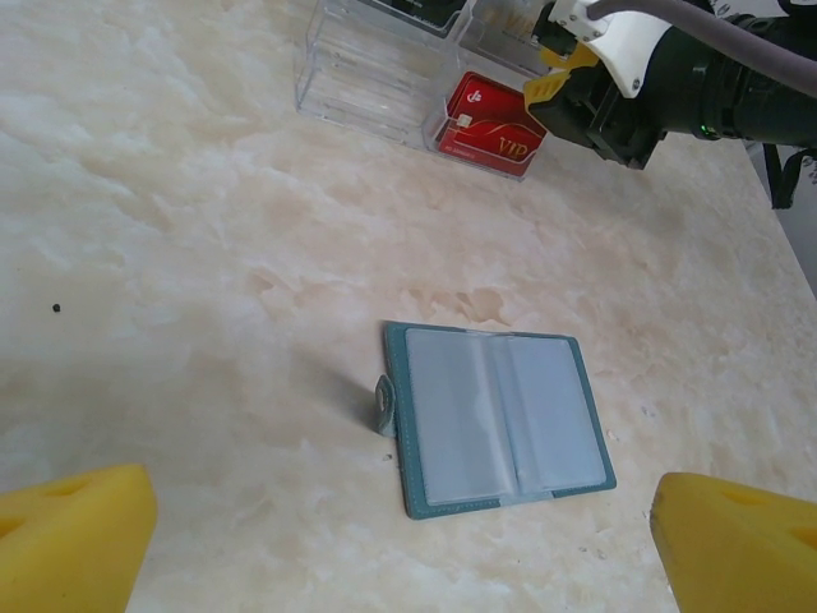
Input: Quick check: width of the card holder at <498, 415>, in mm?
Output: roughly 103 millimeters
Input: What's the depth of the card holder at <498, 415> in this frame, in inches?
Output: roughly 11.4 inches
